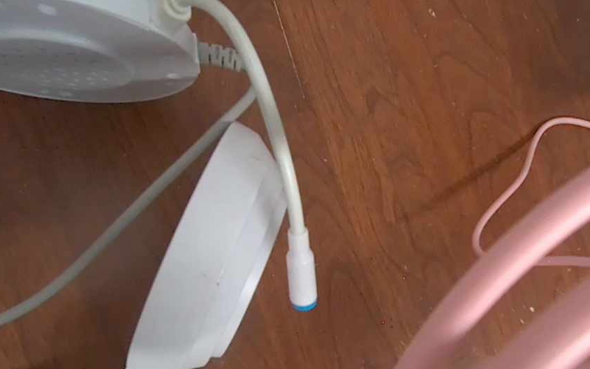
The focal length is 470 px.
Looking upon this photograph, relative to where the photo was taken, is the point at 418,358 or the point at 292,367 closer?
the point at 418,358

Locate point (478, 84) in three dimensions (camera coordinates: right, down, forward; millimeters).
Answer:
(126, -62, 319)

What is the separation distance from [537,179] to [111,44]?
0.273 metres

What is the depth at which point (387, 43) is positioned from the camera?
0.305m

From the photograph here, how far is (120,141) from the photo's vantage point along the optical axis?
25.2cm

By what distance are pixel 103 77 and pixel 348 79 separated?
0.136 meters

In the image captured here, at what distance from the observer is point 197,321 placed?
154mm

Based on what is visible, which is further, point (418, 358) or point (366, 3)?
point (366, 3)

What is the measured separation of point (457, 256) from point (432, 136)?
0.074 meters

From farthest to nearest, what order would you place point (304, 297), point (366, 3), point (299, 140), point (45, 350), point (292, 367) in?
1. point (366, 3)
2. point (299, 140)
3. point (292, 367)
4. point (45, 350)
5. point (304, 297)

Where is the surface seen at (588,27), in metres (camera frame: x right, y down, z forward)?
(0.229, -0.112, 0.358)

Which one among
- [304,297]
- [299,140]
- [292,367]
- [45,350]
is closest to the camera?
[304,297]

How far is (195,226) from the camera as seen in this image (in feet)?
0.499

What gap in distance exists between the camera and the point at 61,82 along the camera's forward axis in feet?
0.718

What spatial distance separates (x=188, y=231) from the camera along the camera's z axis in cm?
15.1

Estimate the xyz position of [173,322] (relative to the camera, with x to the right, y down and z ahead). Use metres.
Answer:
(-0.038, 0.042, 0.153)

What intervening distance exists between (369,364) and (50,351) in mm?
159

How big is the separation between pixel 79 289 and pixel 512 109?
11.18 inches

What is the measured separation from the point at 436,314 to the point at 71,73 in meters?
0.187

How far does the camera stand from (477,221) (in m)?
0.298

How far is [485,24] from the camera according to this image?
330 millimetres

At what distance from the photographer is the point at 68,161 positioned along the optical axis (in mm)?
244

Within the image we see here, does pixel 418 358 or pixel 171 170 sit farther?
pixel 171 170
